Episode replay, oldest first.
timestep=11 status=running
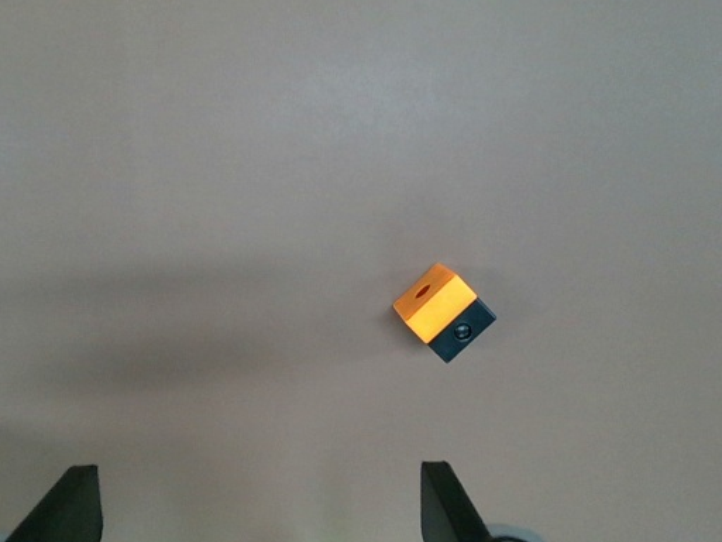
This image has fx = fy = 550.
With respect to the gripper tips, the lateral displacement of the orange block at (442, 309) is 16 centimetres to the right.
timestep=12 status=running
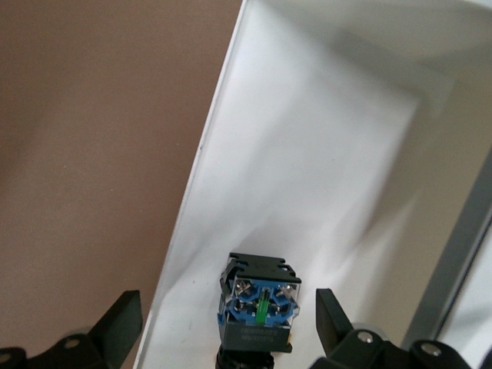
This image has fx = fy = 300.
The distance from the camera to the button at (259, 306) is 14 centimetres.
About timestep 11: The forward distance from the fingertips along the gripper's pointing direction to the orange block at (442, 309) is 39 centimetres.
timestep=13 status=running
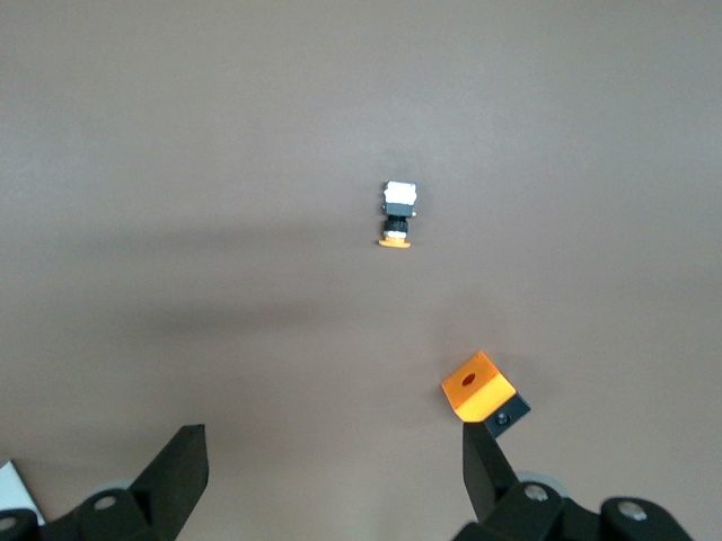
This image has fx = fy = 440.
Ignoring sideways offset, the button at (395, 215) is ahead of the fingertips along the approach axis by 37 centimetres.
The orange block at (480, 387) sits 40 centimetres from the gripper's fingertips.
